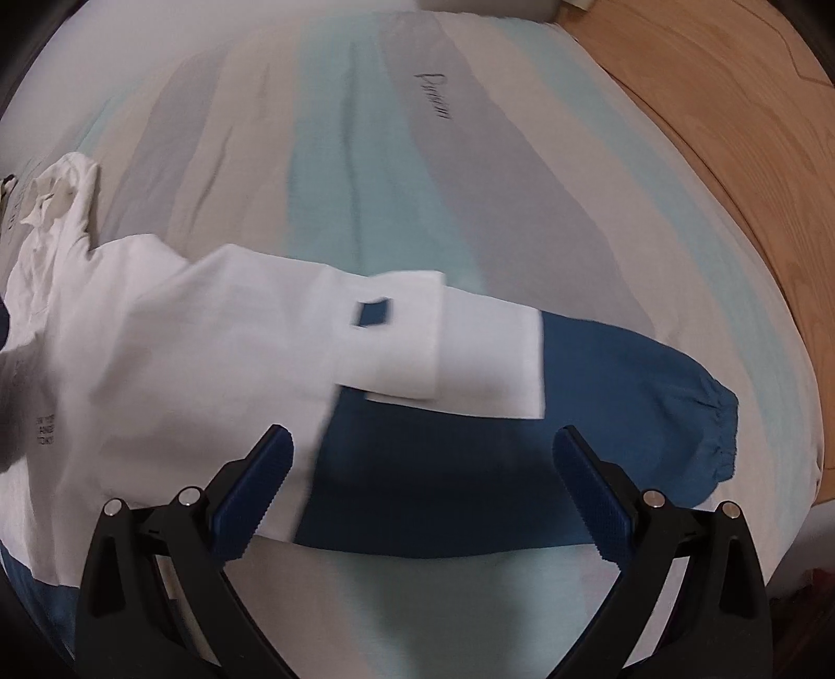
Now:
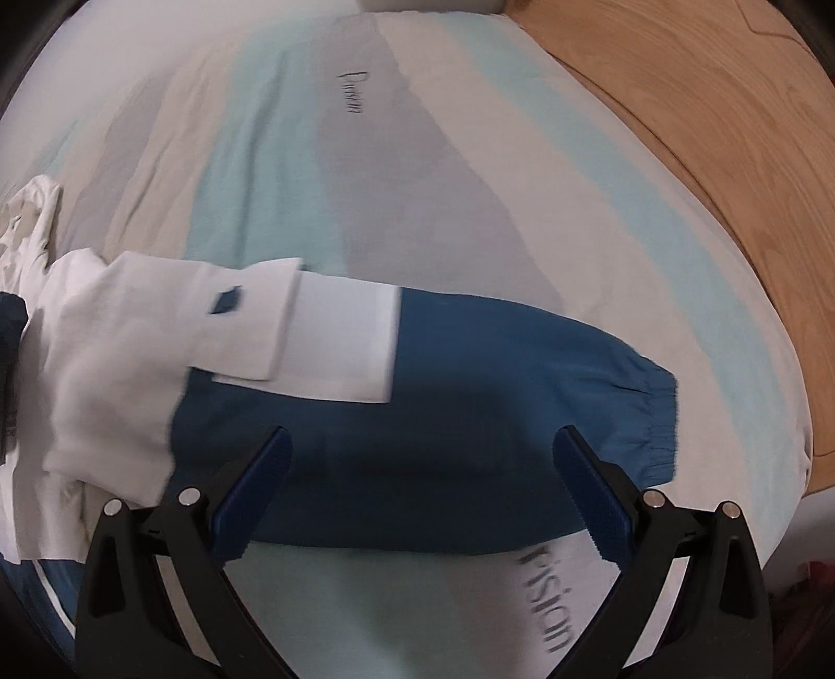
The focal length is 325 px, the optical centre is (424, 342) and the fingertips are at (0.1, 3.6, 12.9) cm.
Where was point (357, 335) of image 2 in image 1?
[509, 355]
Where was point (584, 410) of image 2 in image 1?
[681, 423]
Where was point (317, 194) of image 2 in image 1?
[432, 203]
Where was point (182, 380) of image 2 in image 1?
[328, 399]
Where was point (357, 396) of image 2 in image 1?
[514, 413]
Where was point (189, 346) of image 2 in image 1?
[332, 361]
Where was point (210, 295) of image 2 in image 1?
[348, 305]
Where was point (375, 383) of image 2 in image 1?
[530, 400]
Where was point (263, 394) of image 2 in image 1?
[425, 413]
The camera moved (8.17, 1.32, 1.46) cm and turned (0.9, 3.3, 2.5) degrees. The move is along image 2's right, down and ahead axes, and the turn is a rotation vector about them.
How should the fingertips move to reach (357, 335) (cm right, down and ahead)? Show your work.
Same point in image 1: (509, 355)
Lens distortion: small
Without the rotation = (509, 355) rotated by (-0.9, -3.3, -2.5) degrees = (490, 357)
Disparity in x = 490 − 357 = 133 px
Pixels from centre = 490 − 424 = 66 px
Depth = (focal length × move right − pixels from centre × move ahead) / disparity = (325 × 8.17 − 66 × 1.46) / 133 = (2655.25 − 96.36) / 133 = 2558.89 / 133 = 19.2 cm
Right of the camera = (x − centre x) × depth / focal length = (357 − 424) × 19.2 / 325 = -4.0 cm
Down from the camera = (y − centre y) × depth / focal length = (335 − 342) × 19.2 / 325 = -0.4 cm
From the fingertips = (right, down, depth) − fingertips = (-4.0, -0.4, 19.2) − (0.1, 3.6, 12.9) = (-4.1, -4.0, 6.3) cm
If I closed now, would that point be between the fingertips? no
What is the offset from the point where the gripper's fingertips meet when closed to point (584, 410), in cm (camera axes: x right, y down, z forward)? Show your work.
Same point in image 1: (681, 423)
Lens distortion: too large to triangulate
Estimated depth ≈ 16.9 cm
Right of the camera ≈ 9.3 cm
Down from the camera ≈ 4.0 cm
From the fingertips = (right, down, depth) − fingertips = (9.3, 4.0, 16.9) − (0.1, 3.6, 12.9) = (9.2, 0.4, 4.0) cm
If I closed now, would that point be between the fingertips? no
